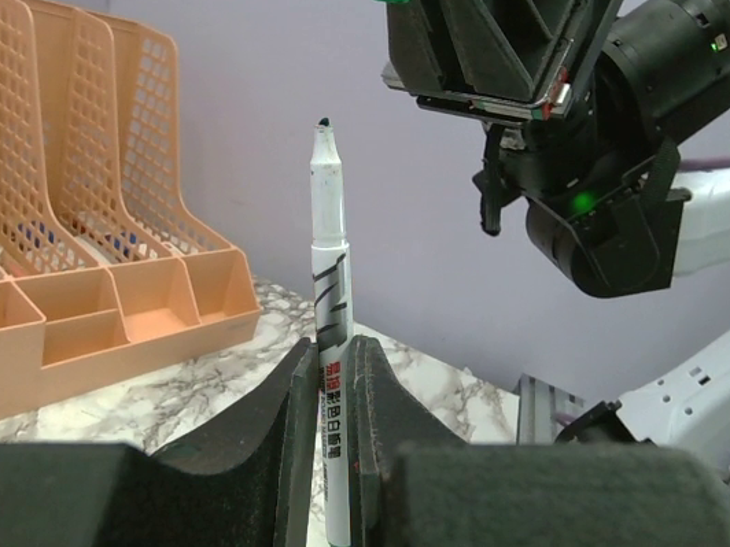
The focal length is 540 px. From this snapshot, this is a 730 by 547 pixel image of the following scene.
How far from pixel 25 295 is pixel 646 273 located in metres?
0.466

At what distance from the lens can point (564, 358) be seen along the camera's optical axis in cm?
72.7

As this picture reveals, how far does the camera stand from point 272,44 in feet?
2.325

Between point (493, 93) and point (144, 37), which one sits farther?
point (144, 37)

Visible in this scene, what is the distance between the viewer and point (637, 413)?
410 mm

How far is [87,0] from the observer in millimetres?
719

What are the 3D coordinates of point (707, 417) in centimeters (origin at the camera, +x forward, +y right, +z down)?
(38.0, 24.4, 10.3)

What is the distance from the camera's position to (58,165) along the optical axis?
0.667 meters

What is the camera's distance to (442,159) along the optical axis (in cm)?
69.0

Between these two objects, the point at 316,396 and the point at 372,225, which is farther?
the point at 372,225

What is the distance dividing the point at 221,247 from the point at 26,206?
0.207m

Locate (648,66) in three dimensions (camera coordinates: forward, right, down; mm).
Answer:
(256, 134, -98)

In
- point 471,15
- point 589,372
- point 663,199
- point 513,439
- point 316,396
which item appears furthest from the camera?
point 589,372

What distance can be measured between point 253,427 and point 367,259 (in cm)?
67.7

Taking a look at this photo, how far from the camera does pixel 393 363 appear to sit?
686 millimetres

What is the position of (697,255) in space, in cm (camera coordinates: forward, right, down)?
(31.4, 19.5, -1.0)

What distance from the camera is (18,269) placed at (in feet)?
1.885

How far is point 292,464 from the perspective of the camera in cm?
8.7

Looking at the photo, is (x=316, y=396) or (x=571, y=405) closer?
(x=316, y=396)

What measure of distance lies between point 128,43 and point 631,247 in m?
0.638

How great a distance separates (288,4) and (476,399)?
55.6 centimetres

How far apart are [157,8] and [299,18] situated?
0.700ft

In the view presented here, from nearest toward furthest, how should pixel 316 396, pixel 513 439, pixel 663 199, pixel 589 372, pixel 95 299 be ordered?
pixel 316 396 < pixel 663 199 < pixel 95 299 < pixel 513 439 < pixel 589 372
